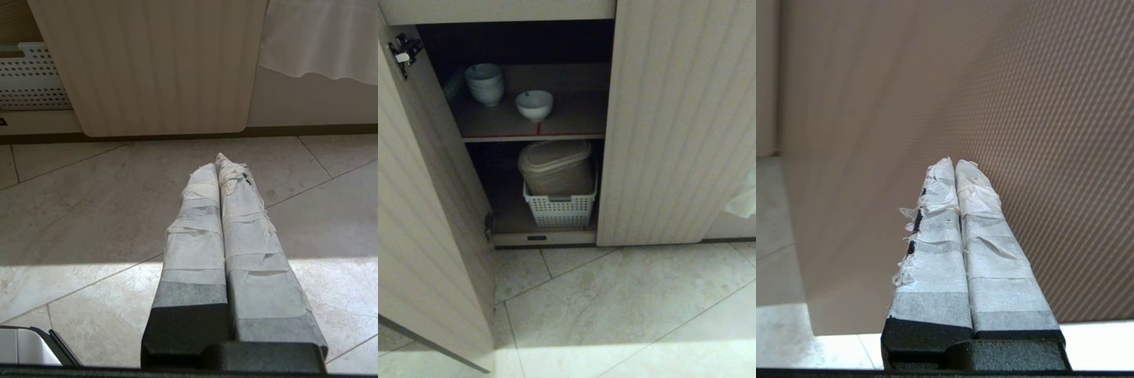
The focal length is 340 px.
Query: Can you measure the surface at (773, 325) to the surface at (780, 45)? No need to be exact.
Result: ~55 centimeters
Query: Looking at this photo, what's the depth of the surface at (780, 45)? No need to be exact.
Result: ~49 centimeters
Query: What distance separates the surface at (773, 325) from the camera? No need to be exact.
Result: ~69 centimeters
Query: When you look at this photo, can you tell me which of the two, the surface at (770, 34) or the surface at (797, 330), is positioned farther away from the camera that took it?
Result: the surface at (797, 330)
